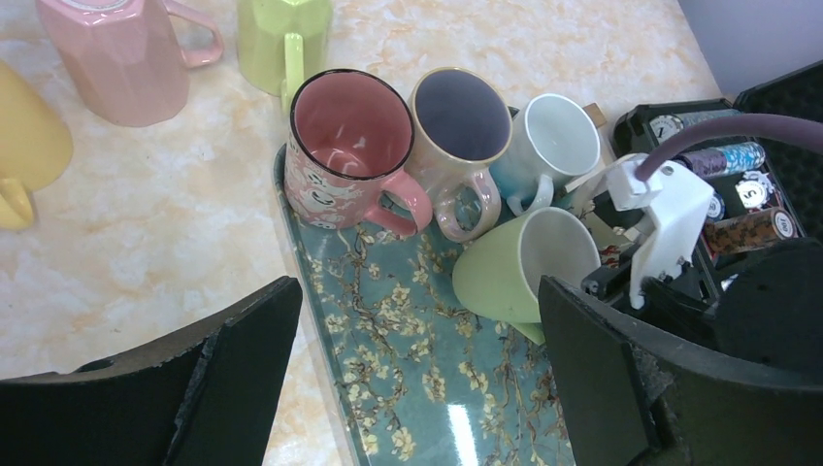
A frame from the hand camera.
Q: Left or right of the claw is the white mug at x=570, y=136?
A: right
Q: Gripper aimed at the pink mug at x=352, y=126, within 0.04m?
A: nope
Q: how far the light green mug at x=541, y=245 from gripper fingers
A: 22.7cm
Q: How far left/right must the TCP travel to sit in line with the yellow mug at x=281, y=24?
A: left 10.8cm
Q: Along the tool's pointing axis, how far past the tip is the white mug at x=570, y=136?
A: 27.6cm
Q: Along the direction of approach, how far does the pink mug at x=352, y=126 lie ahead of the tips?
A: 21.4cm
